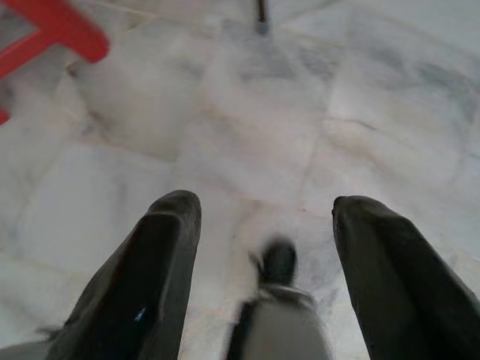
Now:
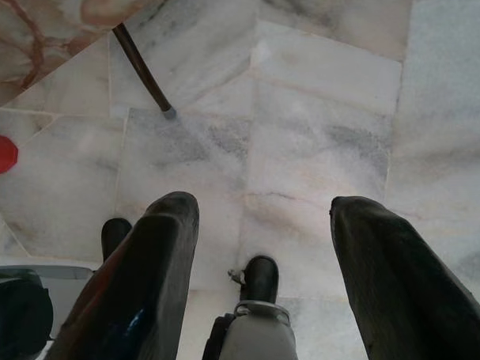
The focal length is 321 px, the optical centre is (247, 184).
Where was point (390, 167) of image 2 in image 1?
[478, 113]
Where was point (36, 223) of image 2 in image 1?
[115, 115]
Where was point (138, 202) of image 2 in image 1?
[217, 108]
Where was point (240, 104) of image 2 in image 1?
[334, 30]
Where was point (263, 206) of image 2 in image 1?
[341, 132]
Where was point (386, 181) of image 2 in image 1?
[472, 126]
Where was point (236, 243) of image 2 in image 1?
[307, 163]
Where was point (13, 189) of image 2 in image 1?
[99, 80]
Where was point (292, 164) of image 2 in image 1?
[377, 95]
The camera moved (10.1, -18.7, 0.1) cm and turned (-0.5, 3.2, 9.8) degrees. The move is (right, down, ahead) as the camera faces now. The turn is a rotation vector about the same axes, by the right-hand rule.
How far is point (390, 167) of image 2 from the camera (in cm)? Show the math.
Same point in image 1: (478, 113)
Lens distortion: small
Corrected for the turn = (478, 113) rotated by (0.5, -3.2, -9.8) degrees = (437, 77)
Parallax in y = 77 - 167 = -90 px
Pixels from centre = 77 - 184 = -107 px
Depth = (focal length × move down - pixels from centre × move ahead) / parallax = (321 × (-18.7) - (-107) × 0.1) / (-90) = (-6002.7 - (-10.7)) / (-90) = -5992 / (-90) = 66.6 cm
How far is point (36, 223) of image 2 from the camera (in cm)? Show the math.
Same point in image 1: (115, 115)
Lens distortion: small
Corrected for the turn = (115, 115) rotated by (0.5, -3.2, -9.8) degrees = (83, 136)
Parallax in y = 136 - 223 = -87 px
Pixels from centre = 136 - 184 = -48 px
Depth = (focal length × move down - pixels from centre × move ahead) / parallax = (321 × (-18.7) - (-48) × 0.1) / (-87) = (-6002.7 - (-4.8)) / (-87) = -5997.9 / (-87) = 68.9 cm
